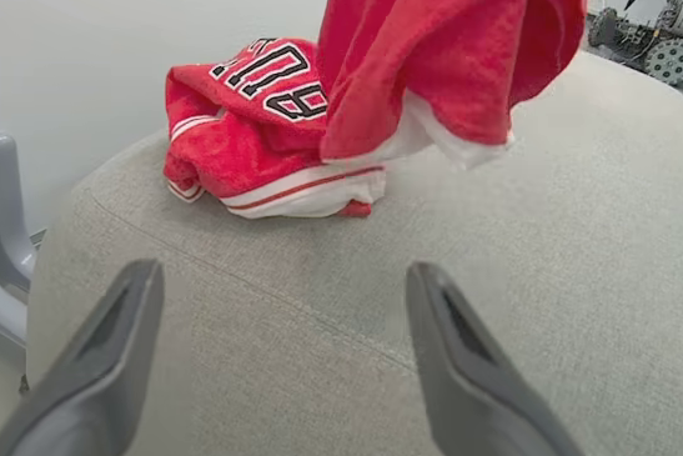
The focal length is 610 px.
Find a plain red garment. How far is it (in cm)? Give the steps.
Location: (246, 105)
Edge pixels: (272, 39), (276, 215)
Size in pixels = √((276 - 272)² + (215 - 39)²) = 176 px
True size ≈ 12.8 cm
Distance from the camera = focal length · true size / size in pixels = 610 · 12.8 / 176 = 44.4 cm
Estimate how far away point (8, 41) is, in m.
0.661
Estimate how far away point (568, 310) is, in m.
0.407
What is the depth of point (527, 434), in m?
0.071
